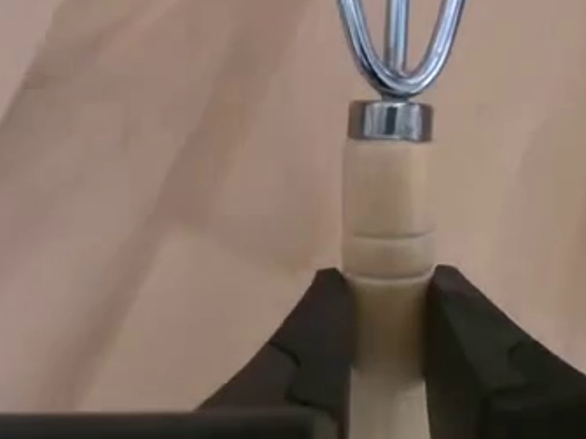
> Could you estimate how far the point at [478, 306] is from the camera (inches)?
3.3 in.
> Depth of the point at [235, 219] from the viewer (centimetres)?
15.3 cm.
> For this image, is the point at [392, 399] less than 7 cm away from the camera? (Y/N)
N.
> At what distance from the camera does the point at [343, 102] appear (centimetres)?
15.8 cm.
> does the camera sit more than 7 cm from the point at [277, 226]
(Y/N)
Y.
